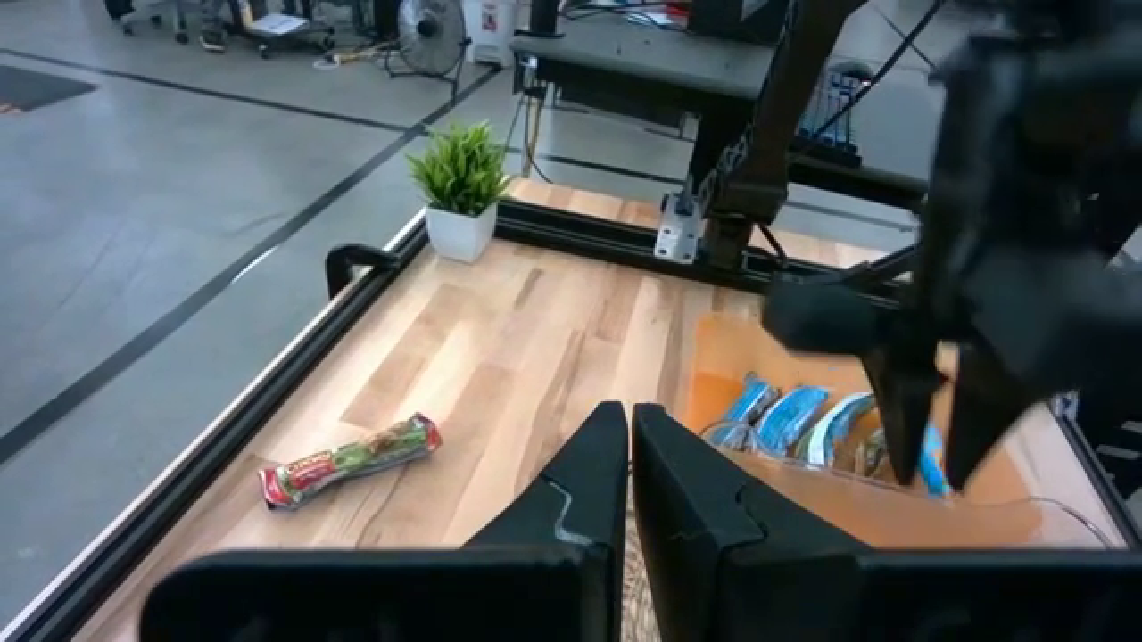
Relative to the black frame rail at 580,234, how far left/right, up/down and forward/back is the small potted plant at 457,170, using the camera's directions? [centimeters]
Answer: 13.5 centimeters left / 5.1 centimeters up / 12.6 centimeters back
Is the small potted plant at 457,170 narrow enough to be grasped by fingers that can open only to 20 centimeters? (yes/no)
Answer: yes
